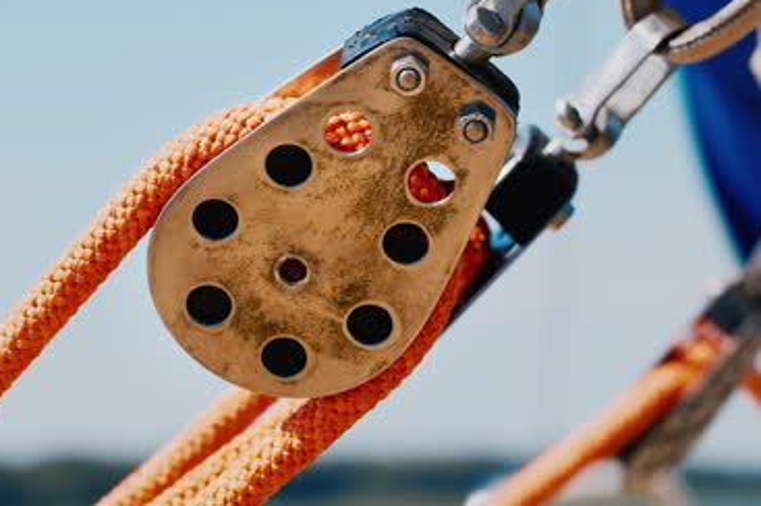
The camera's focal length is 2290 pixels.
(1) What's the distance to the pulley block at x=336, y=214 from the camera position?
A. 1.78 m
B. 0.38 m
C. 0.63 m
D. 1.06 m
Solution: C. 0.63 m
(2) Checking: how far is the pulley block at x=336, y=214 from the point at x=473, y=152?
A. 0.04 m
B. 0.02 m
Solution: A. 0.04 m
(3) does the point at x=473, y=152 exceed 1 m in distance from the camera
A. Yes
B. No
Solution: B. No
